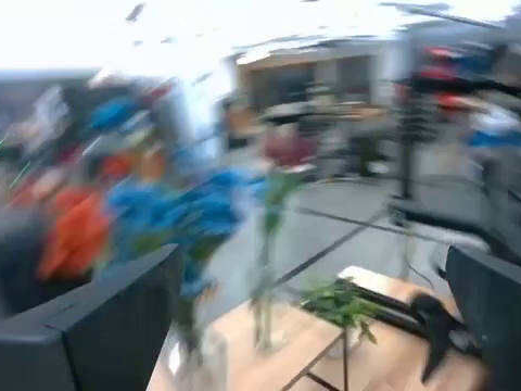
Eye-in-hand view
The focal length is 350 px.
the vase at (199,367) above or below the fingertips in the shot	below
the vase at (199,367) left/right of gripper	left
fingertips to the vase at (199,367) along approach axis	224 millimeters
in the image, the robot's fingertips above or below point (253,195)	below
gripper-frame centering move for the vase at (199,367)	113 millimeters to the left, 274 millimeters down
